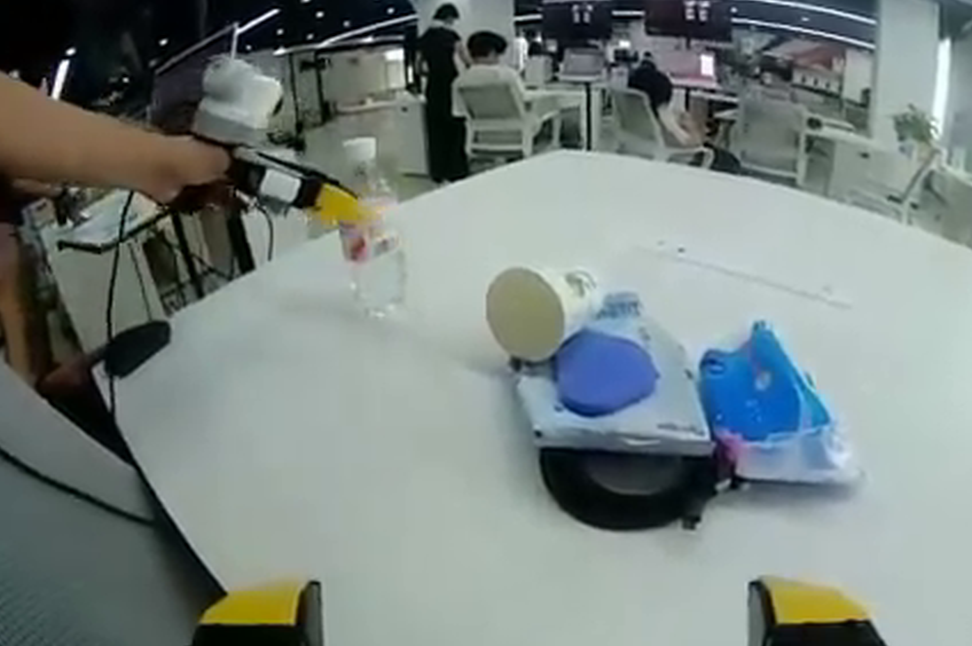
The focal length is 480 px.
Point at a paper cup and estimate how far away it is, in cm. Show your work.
Pixel: (539, 308)
Edge pixels: (544, 269), (544, 360)
Span in the image = 360 − 269 = 91 px
True span ≈ 6.8 cm
Depth = focal length × true span / span in the image = 480 × 6.8 / 91 = 35.9 cm
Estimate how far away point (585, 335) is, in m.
0.387
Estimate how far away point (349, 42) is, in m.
4.502
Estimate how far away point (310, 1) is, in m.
4.031
